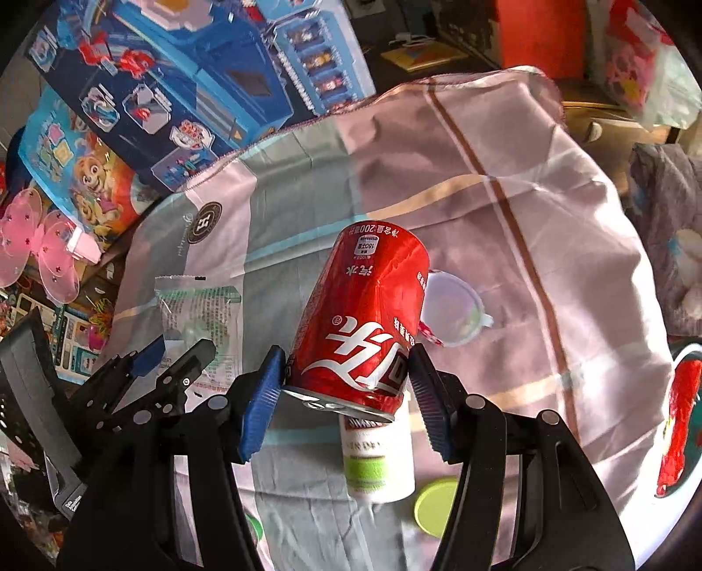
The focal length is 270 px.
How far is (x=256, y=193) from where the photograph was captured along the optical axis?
1.221 feet

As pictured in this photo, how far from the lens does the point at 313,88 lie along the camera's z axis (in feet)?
0.929

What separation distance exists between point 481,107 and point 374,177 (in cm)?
17.3

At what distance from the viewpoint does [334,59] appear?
0.247m

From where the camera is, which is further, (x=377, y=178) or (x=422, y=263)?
(x=377, y=178)

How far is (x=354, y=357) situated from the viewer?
0.096m

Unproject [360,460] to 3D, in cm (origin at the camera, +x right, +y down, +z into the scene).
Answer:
(0.9, 11.9, 15.3)

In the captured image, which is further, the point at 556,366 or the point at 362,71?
the point at 362,71

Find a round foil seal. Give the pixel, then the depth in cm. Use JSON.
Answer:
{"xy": [452, 314], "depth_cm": 20.1}

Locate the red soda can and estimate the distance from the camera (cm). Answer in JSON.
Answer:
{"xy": [364, 325], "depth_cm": 10.2}

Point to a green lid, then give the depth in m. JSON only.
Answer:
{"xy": [437, 505], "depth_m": 0.148}

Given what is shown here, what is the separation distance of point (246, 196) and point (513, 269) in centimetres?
36.6

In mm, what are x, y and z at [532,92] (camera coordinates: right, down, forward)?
(258, -266, 236)

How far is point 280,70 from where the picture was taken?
0.252 meters

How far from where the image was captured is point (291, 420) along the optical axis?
22.4cm

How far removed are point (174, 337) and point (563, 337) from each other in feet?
1.038

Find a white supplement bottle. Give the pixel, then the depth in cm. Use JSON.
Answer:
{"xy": [380, 457], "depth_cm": 15.0}

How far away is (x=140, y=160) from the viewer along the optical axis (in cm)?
32.4

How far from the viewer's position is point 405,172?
0.282m

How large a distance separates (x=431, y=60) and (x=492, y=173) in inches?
13.58

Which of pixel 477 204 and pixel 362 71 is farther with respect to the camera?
pixel 362 71
